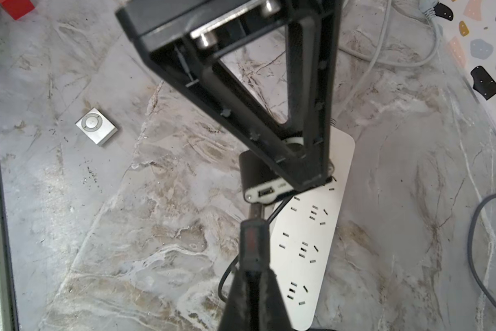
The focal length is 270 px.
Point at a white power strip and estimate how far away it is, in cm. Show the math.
Pixel: (305, 223)
Edges: (275, 219), (334, 233)
Size in pixels = √((334 - 275)² + (233 - 219)²) = 61 px
Physical size ≈ 7.4 cm
Depth = focal length × physical size / size in pixels = 270 × 7.4 / 61 = 32.8 cm
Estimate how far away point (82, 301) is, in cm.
28.7
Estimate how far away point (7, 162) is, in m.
0.311
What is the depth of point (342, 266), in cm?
35.0
